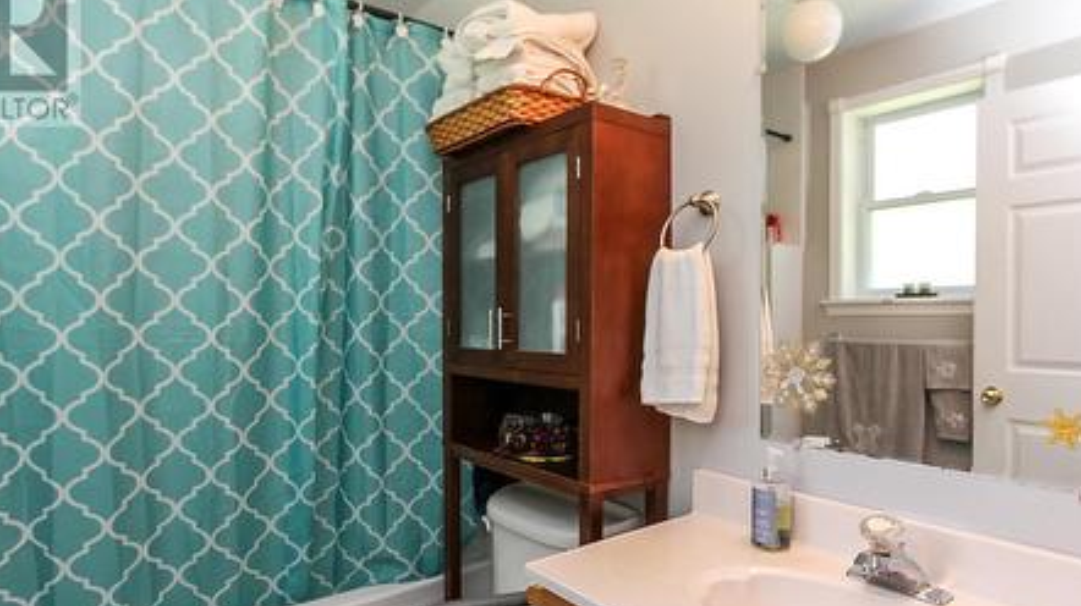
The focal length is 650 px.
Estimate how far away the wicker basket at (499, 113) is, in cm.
146.9
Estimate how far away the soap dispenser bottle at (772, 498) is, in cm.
118.9
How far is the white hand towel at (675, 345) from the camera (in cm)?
129.3
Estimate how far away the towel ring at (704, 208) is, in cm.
135.1
